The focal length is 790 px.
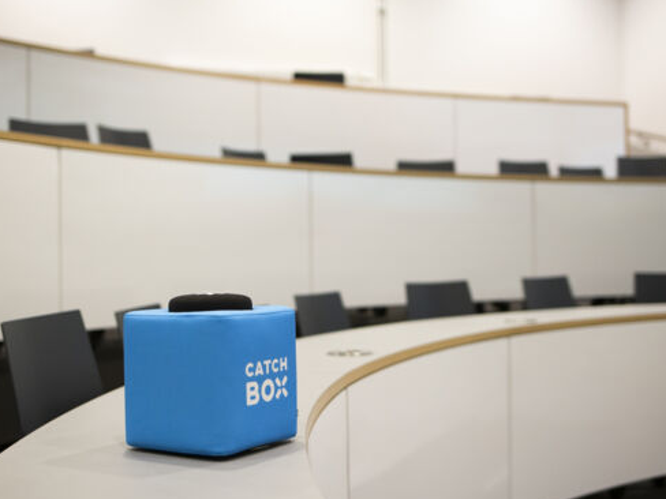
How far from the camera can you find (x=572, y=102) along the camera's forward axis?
658 cm

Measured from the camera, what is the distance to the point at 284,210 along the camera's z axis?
3.81 m

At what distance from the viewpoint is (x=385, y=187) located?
4283mm

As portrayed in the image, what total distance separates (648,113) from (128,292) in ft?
22.1

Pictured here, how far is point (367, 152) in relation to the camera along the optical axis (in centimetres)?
573

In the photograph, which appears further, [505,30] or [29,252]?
[505,30]

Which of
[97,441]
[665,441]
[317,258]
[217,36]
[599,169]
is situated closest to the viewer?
[97,441]

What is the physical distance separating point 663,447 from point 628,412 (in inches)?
9.2

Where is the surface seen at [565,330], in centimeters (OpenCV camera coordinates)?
(83, 29, 282)

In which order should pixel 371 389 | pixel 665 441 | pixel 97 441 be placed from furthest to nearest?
pixel 665 441, pixel 371 389, pixel 97 441

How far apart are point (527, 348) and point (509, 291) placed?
6.51 ft

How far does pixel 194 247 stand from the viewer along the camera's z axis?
3365 mm

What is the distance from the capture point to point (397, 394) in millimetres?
2031

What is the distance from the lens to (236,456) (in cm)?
99

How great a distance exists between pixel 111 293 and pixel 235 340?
83.3 inches

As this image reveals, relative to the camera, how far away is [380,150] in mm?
5769

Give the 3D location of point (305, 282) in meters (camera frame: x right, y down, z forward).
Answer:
(-0.14, 0.16, 3.88)

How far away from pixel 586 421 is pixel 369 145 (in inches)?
128

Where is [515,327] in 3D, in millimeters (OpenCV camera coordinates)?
(602, 259, 2628)

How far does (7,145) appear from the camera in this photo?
254 cm

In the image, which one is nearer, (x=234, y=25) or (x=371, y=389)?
(x=371, y=389)

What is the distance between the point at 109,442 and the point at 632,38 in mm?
8575

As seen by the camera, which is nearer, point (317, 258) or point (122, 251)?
point (122, 251)
